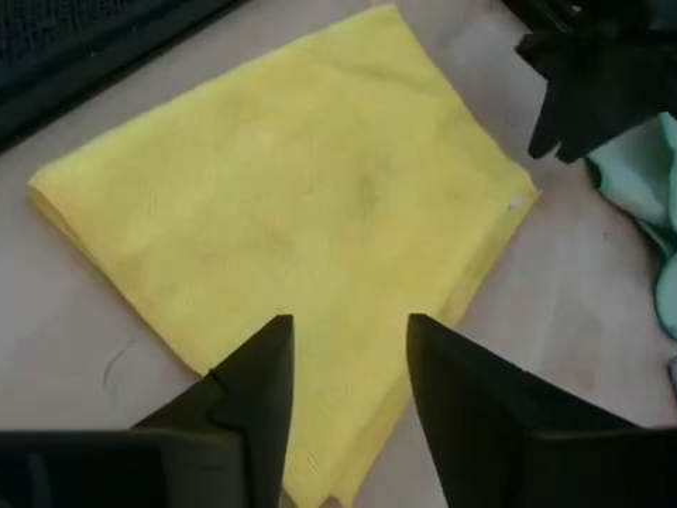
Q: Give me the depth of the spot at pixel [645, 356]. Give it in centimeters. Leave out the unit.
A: 37.0
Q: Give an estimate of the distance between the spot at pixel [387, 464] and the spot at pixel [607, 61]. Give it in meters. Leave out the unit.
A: 0.289
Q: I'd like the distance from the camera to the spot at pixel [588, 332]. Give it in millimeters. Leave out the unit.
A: 345
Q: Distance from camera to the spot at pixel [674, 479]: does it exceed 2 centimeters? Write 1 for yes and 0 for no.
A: 1
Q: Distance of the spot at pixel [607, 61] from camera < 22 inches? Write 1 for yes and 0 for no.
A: 1
